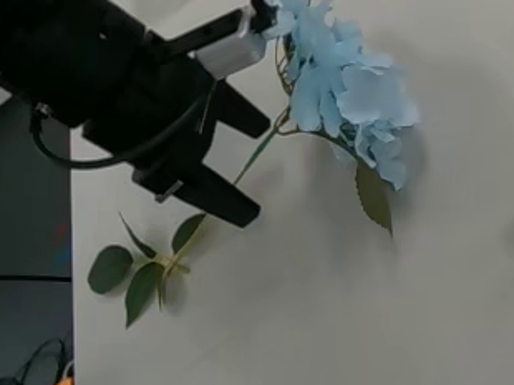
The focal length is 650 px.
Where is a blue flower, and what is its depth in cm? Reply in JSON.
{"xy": [330, 78], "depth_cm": 43.7}
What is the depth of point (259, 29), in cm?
42.6
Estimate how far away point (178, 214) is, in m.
0.618
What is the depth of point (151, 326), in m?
0.558
